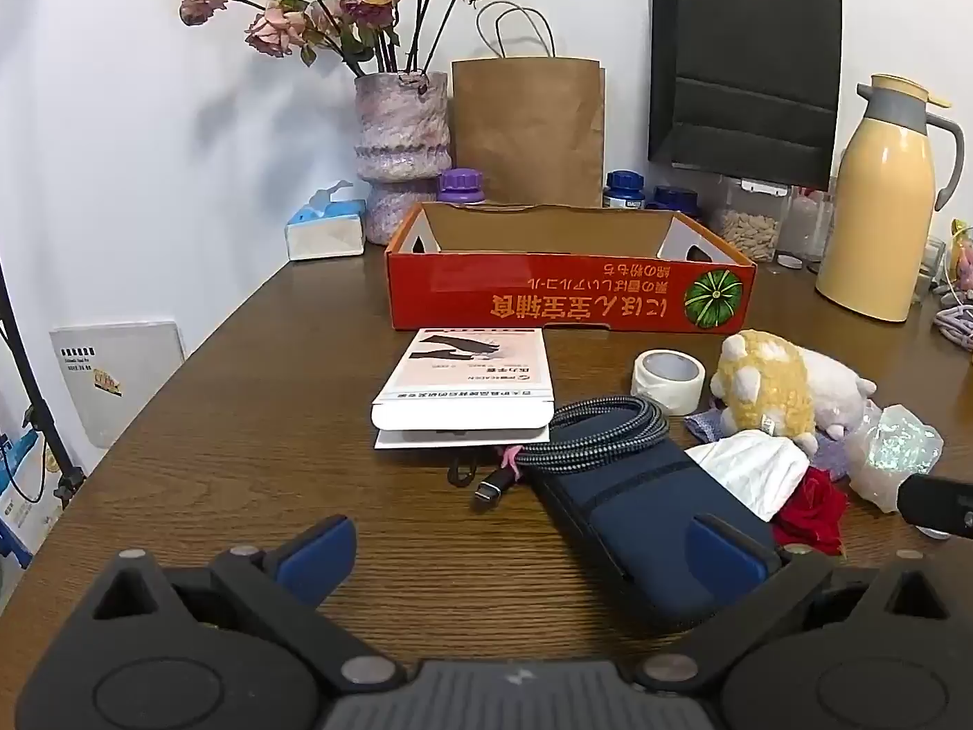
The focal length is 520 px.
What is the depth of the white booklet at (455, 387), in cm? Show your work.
Actual span ≈ 9.4 cm
Opposite edges: (383, 389), (550, 385)
Span in pixels = √((550 − 383)² + (389 − 385)²) = 167 px
Depth = focal length × actual span ÷ span in pixels = 520 × 9.4 ÷ 167 = 29.3 cm
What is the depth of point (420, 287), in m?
0.42
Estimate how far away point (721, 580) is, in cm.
11.5
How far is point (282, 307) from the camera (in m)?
0.49
